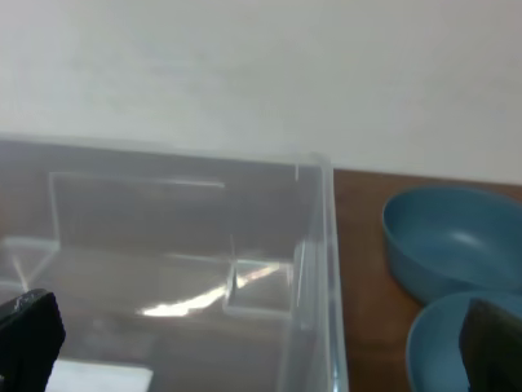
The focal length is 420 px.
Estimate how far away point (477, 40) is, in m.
0.520
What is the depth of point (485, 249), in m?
0.466
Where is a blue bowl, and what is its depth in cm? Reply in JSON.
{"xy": [472, 242], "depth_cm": 47.6}
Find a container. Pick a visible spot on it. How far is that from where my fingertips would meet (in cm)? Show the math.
Where the fingertips would meet: pixel (253, 329), depth ≈ 9.5 cm
Container: pixel (176, 241), depth ≈ 44.0 cm
Ahead = object depth − fingertip depth = 44.0 − 9.5 = 34.5 cm
Right of the fingertips ≈ -8.2 cm
Down from the fingertips ≈ 3.4 cm
Straight-line distance = √(ahead² + right² + down²) = √(34.5² + (-8.2)² + 3.4²) = 35.6 cm
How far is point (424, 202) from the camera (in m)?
0.478
